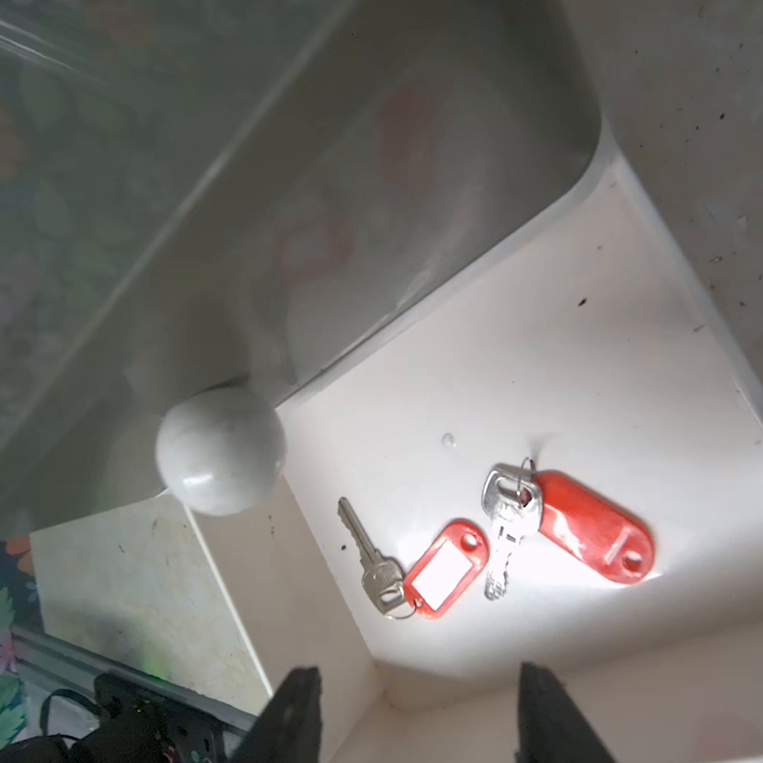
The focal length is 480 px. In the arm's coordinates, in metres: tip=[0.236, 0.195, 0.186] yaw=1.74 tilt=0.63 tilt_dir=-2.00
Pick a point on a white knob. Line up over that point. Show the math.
White knob: at (219, 441)
Where the gripper would land: (549, 536)
Error right in the picture ≈ -0.042 m
Error up in the picture ≈ 0.045 m
Picture right, in the arm's axes = (cos(yaw), sin(yaw)) = (cos(1.74), sin(1.74)) = (-0.168, 0.986)
Picture up, in the arm's axes = (-sin(yaw), cos(yaw)) = (-0.986, -0.168)
Move = error right × picture right + error up × picture up = -0.042 × (-0.168, 0.986) + 0.045 × (-0.986, -0.168) = (-0.037, -0.049) m
Goal = tip + move = (0.236, 0.195) + (-0.037, -0.049) = (0.199, 0.146) m
Length of the move = √((-0.037)² + (-0.049)²) = 0.061 m
Already lined up (within 0.02 m)? 0.061 ≥ 0.02, so no
